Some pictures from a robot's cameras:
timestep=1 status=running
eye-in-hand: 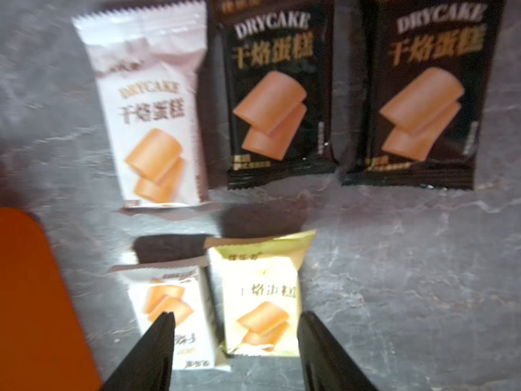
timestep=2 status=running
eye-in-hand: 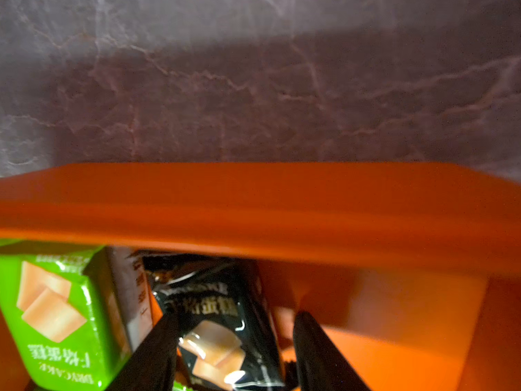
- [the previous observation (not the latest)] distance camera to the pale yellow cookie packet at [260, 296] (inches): 5.0
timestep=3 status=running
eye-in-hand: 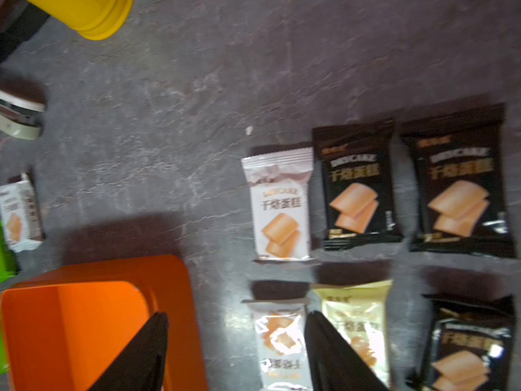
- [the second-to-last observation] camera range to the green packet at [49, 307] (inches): 3.1
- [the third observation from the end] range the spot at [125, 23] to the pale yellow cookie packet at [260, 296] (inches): 5.4
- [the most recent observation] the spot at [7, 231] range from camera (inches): 10.1
